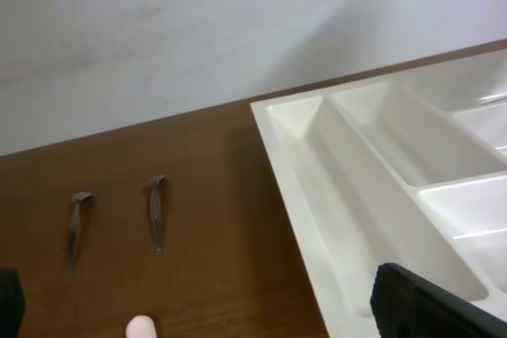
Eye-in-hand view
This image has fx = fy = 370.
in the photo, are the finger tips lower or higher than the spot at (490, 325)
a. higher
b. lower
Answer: a. higher
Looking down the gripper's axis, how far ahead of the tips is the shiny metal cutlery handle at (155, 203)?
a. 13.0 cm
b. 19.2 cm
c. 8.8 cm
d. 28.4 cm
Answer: d. 28.4 cm
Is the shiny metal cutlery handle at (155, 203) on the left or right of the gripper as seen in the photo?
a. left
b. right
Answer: a. left
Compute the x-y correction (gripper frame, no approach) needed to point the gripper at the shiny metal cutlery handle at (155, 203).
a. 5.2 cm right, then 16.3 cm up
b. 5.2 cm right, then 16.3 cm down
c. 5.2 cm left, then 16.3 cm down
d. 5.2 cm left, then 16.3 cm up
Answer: c. 5.2 cm left, then 16.3 cm down
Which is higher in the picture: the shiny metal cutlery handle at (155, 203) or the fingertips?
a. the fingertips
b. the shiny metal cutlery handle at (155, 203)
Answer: b. the shiny metal cutlery handle at (155, 203)
